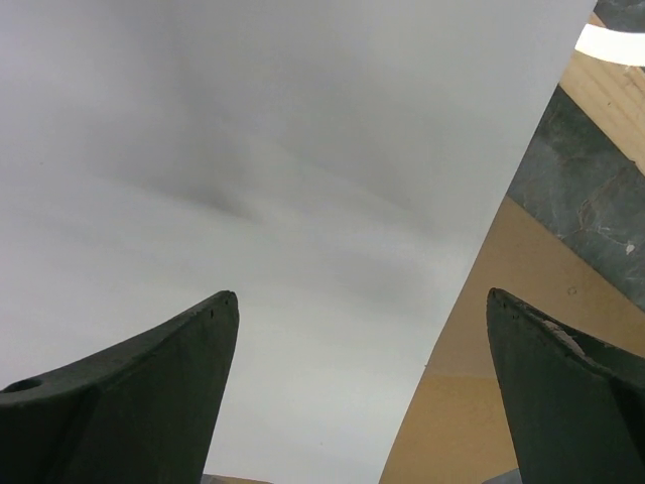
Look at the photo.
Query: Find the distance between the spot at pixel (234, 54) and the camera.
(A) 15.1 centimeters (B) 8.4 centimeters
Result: A
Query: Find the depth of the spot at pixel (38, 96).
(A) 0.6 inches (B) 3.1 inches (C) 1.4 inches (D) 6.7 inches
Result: D
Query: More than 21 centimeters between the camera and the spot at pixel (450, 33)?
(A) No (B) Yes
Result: A
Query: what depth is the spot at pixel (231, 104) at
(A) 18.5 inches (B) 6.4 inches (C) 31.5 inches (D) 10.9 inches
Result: B
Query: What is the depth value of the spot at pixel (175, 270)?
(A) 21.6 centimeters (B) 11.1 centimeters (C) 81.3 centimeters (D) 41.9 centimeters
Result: A
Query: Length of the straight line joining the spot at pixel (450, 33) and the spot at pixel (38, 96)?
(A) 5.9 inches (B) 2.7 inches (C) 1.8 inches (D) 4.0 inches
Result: A
